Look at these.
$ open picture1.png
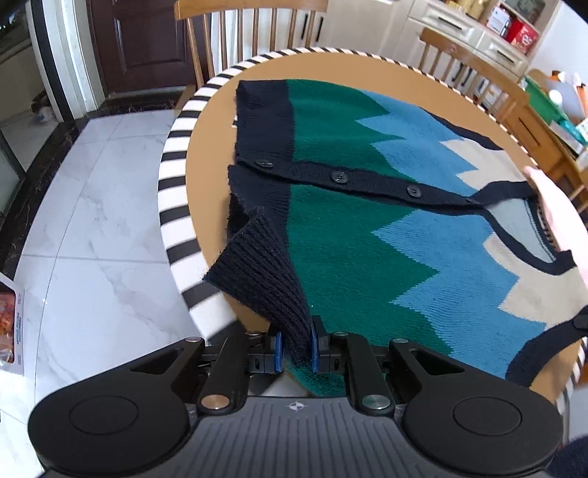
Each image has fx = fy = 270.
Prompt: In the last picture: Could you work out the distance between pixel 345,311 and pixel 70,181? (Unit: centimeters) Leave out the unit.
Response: 158.7

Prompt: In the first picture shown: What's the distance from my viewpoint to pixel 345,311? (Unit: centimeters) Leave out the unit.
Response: 17.6

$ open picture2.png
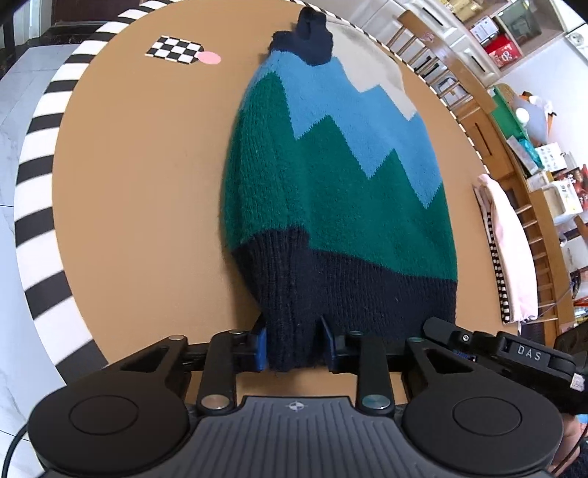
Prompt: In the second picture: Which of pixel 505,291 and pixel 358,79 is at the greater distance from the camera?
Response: pixel 505,291

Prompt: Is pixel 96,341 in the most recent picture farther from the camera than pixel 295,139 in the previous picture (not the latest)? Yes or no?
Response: no

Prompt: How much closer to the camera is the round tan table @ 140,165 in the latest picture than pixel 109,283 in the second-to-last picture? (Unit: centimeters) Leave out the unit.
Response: 70.9

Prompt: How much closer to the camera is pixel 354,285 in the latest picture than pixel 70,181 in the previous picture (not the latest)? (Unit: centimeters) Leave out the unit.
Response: 88.0

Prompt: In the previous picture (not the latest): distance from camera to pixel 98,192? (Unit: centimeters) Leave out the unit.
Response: 106.7

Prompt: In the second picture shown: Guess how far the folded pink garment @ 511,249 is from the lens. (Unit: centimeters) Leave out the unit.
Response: 40.2

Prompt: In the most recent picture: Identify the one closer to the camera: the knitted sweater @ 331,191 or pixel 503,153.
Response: knitted sweater @ 331,191

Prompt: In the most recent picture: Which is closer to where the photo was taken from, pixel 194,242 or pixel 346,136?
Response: pixel 194,242

